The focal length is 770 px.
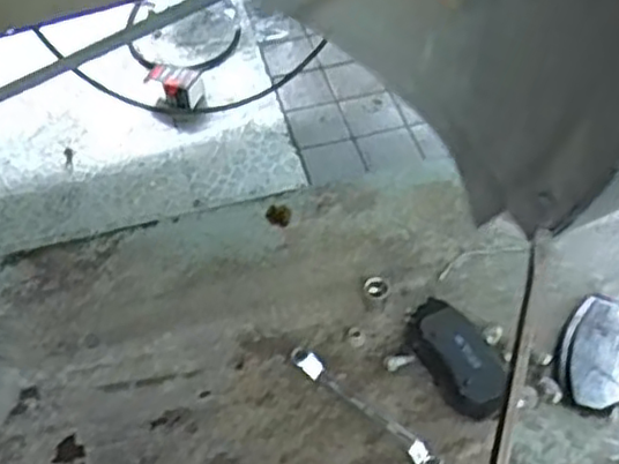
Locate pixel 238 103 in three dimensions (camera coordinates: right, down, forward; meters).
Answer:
(-0.197, -0.356, 2.123)

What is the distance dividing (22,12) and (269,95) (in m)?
1.509

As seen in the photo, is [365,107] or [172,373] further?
[365,107]

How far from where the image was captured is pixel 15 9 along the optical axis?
2.142 ft

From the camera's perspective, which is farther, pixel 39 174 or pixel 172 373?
pixel 39 174

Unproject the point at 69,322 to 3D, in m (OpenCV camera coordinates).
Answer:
(-0.279, 0.105, 0.885)

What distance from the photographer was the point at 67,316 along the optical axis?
0.890 metres

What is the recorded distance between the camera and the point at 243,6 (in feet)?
7.621

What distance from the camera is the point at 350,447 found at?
2.572 ft

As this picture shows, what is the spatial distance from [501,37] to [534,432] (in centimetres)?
49.9

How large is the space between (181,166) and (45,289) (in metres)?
1.129

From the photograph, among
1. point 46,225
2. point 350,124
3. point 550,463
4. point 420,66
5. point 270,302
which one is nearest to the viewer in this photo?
point 420,66

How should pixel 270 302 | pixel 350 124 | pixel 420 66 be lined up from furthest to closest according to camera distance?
pixel 350 124 → pixel 270 302 → pixel 420 66

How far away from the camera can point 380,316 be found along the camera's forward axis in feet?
2.858

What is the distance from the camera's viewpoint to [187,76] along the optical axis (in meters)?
2.138

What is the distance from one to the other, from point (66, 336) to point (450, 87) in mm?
568

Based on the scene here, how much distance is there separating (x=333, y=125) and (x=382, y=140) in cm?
14.4

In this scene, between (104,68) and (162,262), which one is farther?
(104,68)

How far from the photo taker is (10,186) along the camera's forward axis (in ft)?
6.488

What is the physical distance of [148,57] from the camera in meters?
2.235

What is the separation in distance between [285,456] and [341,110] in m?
1.443

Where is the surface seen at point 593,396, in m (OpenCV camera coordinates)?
(0.285, 0.166, 0.787)

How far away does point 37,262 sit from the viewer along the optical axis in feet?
3.069
